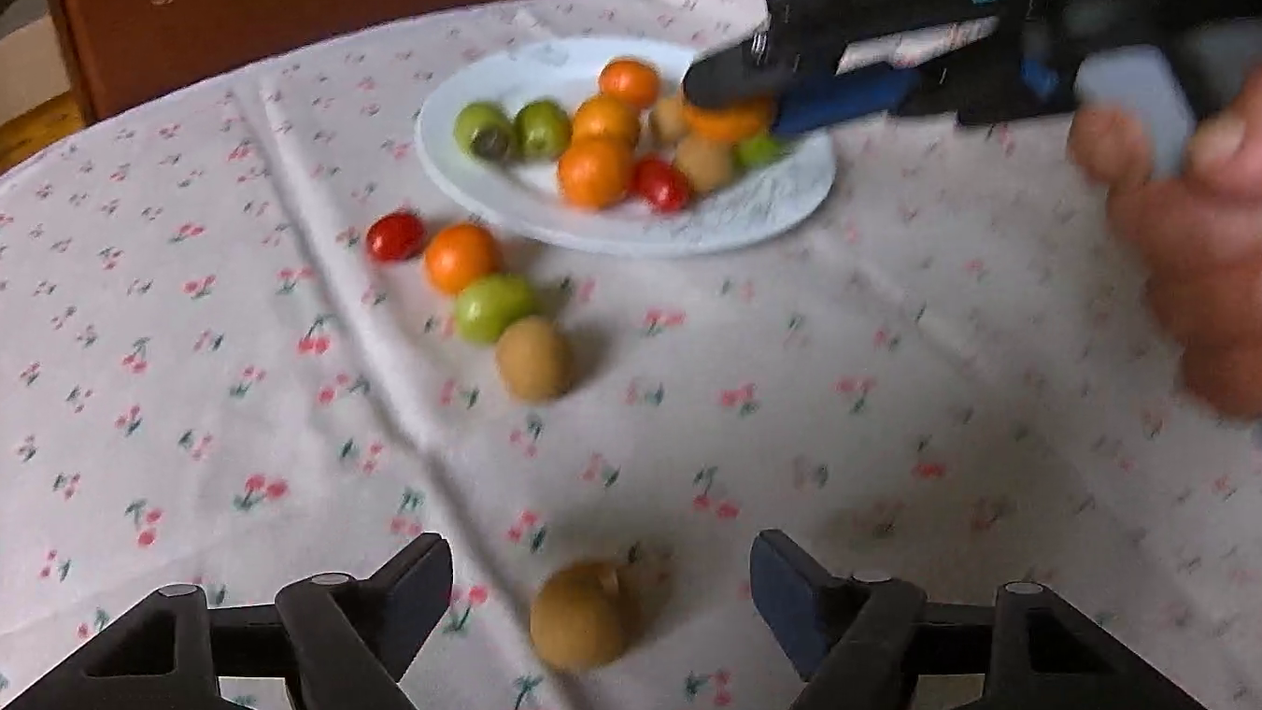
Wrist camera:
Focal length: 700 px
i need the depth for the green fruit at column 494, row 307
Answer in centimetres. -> ~23.1 cm
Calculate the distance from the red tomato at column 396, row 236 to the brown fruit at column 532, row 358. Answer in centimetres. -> ~8.9 cm
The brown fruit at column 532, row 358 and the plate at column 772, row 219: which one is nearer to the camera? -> the brown fruit
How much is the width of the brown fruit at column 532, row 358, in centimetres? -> ~2.4 cm
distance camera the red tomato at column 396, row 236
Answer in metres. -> ~0.262 m
